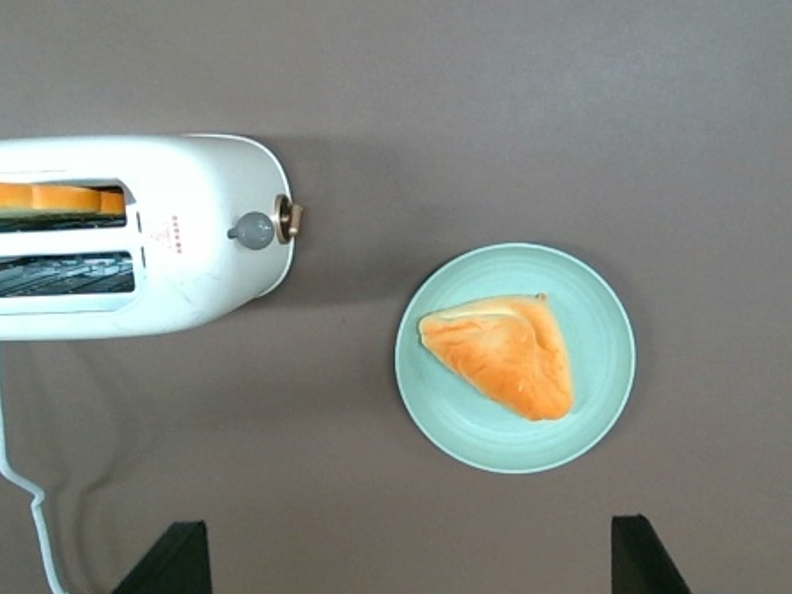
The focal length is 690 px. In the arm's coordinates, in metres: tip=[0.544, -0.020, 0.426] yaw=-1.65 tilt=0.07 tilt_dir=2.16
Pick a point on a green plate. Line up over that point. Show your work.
Green plate: at (603, 383)
Spot straight below the gripper: (476, 256)
Offset right in the picture ≈ 0.105 m
Offset up in the picture ≈ -0.111 m
Picture right, in the arm's axes = (cos(yaw), sin(yaw)) = (cos(-1.65), sin(-1.65)) = (-0.079, -0.997)
Picture up, in the arm's axes = (-sin(yaw), cos(yaw)) = (0.997, -0.079)
Move = offset right × picture right + offset up × picture up = 0.105 × (-0.079, -0.997) + (-0.111) × (0.997, -0.079) = (-0.119, -0.096) m
Goal = tip + move = (0.544, -0.020) + (-0.119, -0.096) = (0.425, -0.116) m
Length of the move = √((-0.119)² + (-0.096)²) = 0.153 m
Lined up before the move (within 0.02 m)? 0.153 ≥ 0.02, so no
